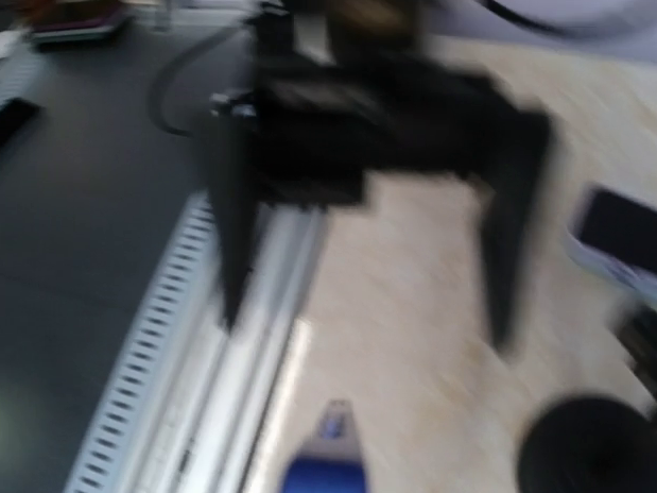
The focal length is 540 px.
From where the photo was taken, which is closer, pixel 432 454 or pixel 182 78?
pixel 432 454

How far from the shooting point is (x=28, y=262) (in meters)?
0.496

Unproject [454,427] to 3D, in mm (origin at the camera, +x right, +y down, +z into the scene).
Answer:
(92, 131, 376)

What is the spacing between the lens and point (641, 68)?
22.17 inches

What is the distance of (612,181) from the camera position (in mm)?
480

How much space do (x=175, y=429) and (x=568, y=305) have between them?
1.069ft

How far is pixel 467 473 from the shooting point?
1.171 feet

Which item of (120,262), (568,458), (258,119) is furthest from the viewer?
(120,262)

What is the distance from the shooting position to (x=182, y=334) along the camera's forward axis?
438mm

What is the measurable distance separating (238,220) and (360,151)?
0.203ft

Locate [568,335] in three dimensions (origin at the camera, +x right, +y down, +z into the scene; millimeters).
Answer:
(189, 70, 404)

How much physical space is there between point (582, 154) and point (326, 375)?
12.90 inches

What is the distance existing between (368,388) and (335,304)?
0.076 m

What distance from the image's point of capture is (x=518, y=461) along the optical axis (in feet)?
1.160

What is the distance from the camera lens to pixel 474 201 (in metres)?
0.482

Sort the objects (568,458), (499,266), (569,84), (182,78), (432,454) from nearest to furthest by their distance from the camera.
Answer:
(499,266)
(568,458)
(432,454)
(569,84)
(182,78)

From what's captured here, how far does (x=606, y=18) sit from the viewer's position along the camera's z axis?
57.6 cm

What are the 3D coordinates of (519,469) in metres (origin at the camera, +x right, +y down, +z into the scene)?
(0.132, 0.153, 0.347)

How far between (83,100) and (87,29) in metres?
0.114

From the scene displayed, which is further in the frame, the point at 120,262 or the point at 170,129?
the point at 170,129

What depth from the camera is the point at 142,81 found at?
0.632 m

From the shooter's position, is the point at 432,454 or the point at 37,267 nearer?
the point at 432,454

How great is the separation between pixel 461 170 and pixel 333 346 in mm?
235
